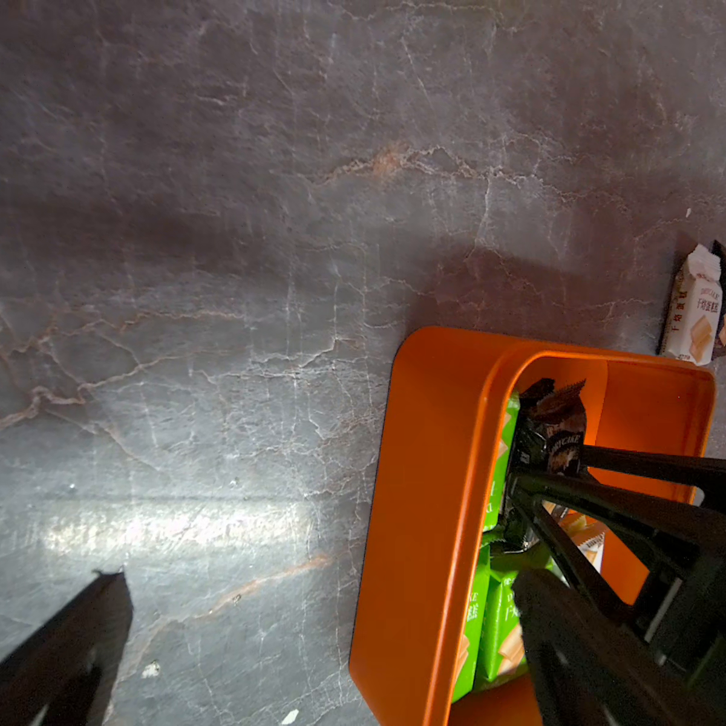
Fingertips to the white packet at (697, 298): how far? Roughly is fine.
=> Approximately 355 mm
